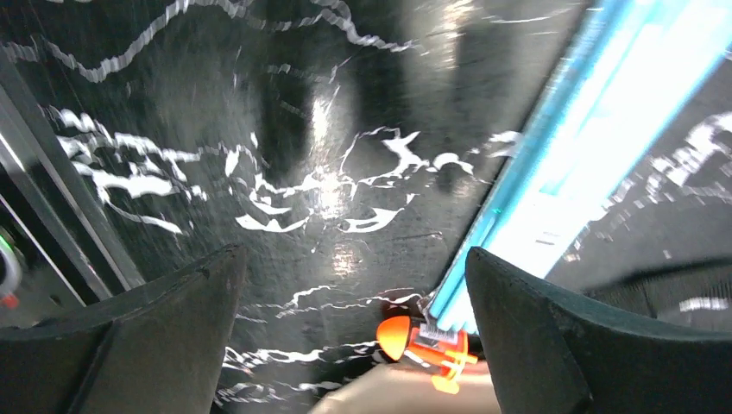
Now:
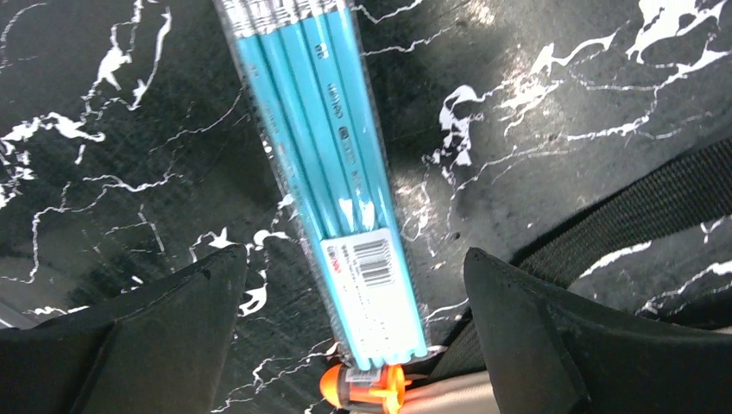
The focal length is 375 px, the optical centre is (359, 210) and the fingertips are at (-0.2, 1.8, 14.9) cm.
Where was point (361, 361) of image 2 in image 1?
[443, 321]
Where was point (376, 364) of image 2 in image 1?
[455, 328]
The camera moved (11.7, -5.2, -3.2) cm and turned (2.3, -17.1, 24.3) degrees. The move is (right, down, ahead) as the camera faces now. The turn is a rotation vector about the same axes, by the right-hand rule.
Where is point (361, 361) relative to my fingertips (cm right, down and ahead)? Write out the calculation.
Match in image 1: (443, 321)
Lens distortion: small
Corrected for the turn = (443, 321) rotated by (-2.3, 17.1, -24.3) degrees = (622, 277)
Parallax in x = 622 - 361 = 261 px
Pixels from centre = 622 - 359 = 263 px
Depth = (focal length * move right - pixels from centre * move ahead) / parallax = (375 * 11.7 - 263 * (-3.2)) / 261 = (4387.5 - (-841.6)) / 261 = 5229.1 / 261 = 20.0 cm
Right of the camera = (x - centre x) * depth / focal length = (361 - 359) * 20.0 / 375 = 0.1 cm
Down from the camera = (y - centre y) * depth / focal length = (361 - 210) * 20.0 / 375 = 8.1 cm
Offset = (right, down, depth) - fingertips = (0.1, 8.1, 20.0) - (-0.2, 1.8, 14.9) = (0.3, 6.3, 5.1) cm
Would the fingertips close on that exact spot? no
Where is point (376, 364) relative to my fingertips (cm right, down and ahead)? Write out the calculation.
Match in image 1: (455, 328)
Lens distortion: small
Corrected for the turn = (455, 328) rotated by (-2.3, 17.1, -24.3) degrees = (641, 279)
Parallax in x = 641 - 376 = 265 px
Pixels from centre = 641 - 359 = 282 px
Depth = (focal length * move right - pixels from centre * move ahead) / parallax = (375 * 11.7 - 282 * (-3.2)) / 265 = (4387.5 - (-902.4)) / 265 = 5289.9 / 265 = 20.0 cm
Right of the camera = (x - centre x) * depth / focal length = (376 - 359) * 20.0 / 375 = 0.9 cm
Down from the camera = (y - centre y) * depth / focal length = (364 - 210) * 20.0 / 375 = 8.2 cm
Offset = (right, down, depth) - fingertips = (0.9, 8.2, 20.0) - (-0.2, 1.8, 14.9) = (1.1, 6.4, 5.1) cm
Would the fingertips close on that exact spot? no
